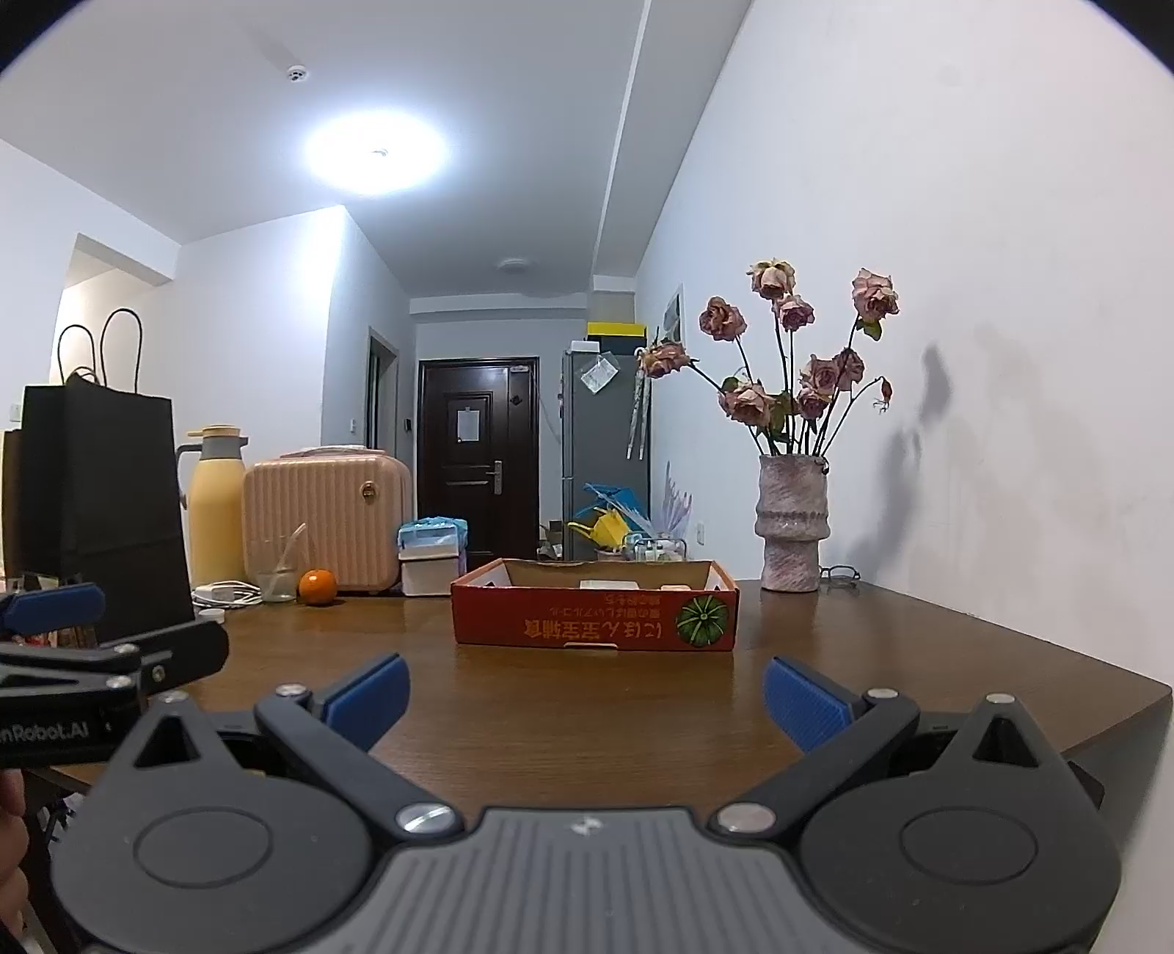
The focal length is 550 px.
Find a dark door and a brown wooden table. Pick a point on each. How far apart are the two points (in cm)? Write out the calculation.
Dark door: pixel (478, 456), depth ≈ 501.2 cm
Brown wooden table: pixel (588, 720), depth ≈ 40.8 cm
Difference in the image plane ≈ 134.8 cm
Depth difference = 501.2 - 40.8 = 460.4 cm
Straight-line distance = √(difference in the image plane² + depth difference²) = √(134.8² + 460.4²) = 479.7 cm
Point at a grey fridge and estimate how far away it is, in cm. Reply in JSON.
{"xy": [606, 448], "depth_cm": 342.7}
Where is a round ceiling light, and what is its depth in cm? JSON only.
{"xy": [375, 151], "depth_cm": 218.9}
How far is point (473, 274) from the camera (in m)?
4.151
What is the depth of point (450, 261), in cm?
385.7
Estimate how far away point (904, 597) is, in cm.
80.4
